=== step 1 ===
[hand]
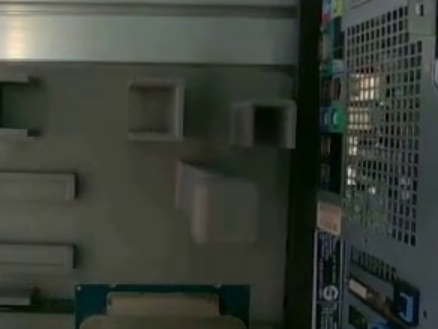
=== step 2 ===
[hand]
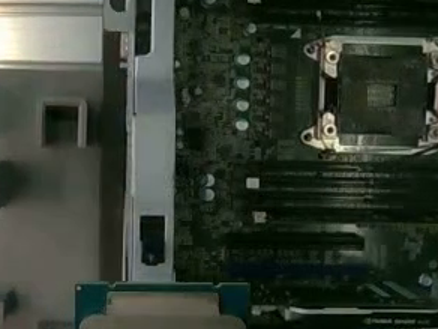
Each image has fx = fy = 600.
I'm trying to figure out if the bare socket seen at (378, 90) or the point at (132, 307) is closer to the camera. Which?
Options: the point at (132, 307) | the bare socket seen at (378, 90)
the point at (132, 307)
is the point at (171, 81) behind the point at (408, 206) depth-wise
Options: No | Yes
No
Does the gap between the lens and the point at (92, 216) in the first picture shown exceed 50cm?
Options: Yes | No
No
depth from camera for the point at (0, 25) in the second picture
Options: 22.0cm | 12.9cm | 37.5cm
37.5cm
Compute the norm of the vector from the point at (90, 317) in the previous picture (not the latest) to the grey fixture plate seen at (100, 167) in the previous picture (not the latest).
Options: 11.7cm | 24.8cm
24.8cm
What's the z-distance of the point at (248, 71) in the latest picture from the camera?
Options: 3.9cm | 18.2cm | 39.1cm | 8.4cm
39.1cm
